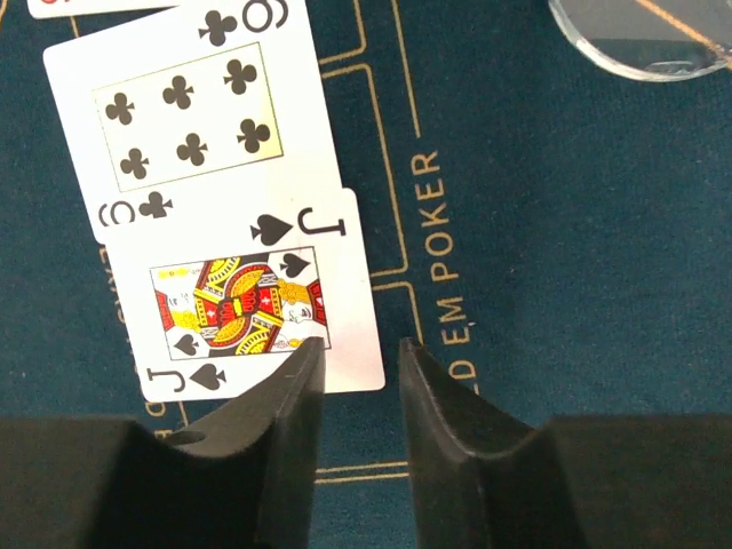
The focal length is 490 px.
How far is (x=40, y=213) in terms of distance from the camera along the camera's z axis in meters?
0.169

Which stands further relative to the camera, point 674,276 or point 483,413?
point 674,276

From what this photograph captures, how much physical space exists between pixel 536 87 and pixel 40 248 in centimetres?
17.0

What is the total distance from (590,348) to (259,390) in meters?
0.095

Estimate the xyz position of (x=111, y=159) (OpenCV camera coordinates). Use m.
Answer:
(-0.082, -0.037, 0.159)

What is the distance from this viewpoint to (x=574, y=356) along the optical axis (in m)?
0.140

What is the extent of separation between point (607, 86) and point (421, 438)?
10.0 centimetres

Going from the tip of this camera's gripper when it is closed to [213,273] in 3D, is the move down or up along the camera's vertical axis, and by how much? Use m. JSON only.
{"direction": "up", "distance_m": 0.020}

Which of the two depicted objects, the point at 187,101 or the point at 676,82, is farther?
the point at 187,101

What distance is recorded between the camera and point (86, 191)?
0.536 feet

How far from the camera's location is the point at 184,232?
0.521 ft

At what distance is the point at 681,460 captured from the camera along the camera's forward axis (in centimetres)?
3.2

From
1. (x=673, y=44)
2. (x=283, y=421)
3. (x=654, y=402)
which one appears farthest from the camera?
(x=654, y=402)

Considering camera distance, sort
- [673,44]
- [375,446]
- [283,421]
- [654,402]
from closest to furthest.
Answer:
[283,421] → [673,44] → [654,402] → [375,446]

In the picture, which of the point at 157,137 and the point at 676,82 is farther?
the point at 157,137

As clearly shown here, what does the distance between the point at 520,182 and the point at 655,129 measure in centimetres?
3.5

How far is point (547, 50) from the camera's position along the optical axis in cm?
12.6

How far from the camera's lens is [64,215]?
0.549ft

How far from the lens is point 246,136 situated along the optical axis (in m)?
0.148

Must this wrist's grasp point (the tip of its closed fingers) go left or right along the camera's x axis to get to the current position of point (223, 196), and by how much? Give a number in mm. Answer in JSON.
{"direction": "left", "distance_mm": 44}

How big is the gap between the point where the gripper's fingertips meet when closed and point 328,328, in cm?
1.3

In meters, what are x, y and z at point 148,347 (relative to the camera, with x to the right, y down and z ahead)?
(-0.076, 0.025, 0.171)

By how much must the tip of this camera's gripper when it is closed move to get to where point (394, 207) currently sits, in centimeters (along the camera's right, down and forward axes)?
(0.9, -4.0, -0.6)

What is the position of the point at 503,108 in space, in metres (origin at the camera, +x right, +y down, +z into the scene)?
(0.037, -0.044, 0.131)

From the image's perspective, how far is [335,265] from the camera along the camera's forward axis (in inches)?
5.90

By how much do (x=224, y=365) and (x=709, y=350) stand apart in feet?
0.478

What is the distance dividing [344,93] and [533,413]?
0.109m
